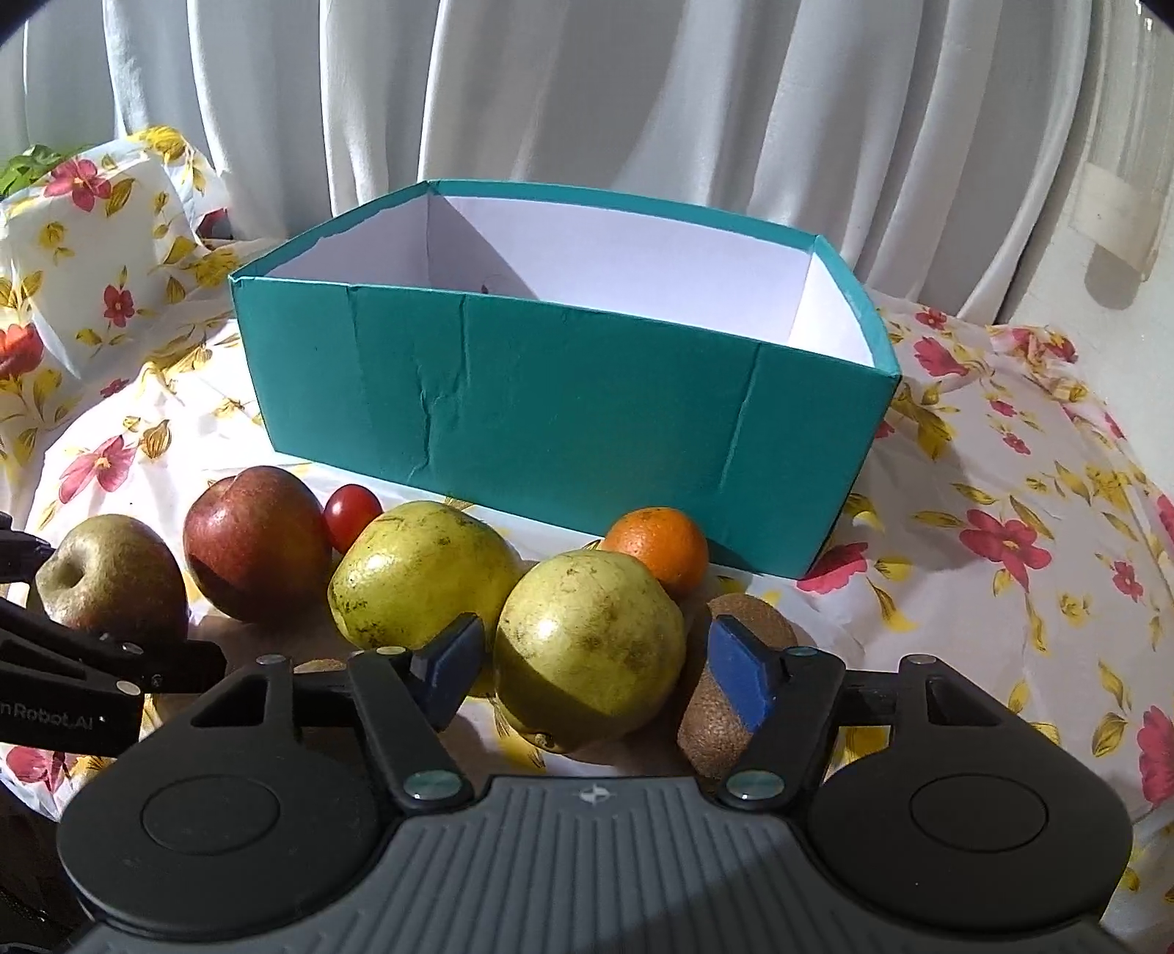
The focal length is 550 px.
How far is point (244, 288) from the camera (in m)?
0.194
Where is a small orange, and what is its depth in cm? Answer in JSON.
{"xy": [657, 547], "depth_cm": 19.9}
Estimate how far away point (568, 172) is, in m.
0.490
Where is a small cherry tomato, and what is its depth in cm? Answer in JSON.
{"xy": [353, 514], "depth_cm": 19.1}
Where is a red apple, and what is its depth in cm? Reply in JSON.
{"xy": [254, 544], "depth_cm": 16.5}
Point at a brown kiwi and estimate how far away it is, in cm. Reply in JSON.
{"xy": [711, 724], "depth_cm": 15.0}
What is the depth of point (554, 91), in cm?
42.2
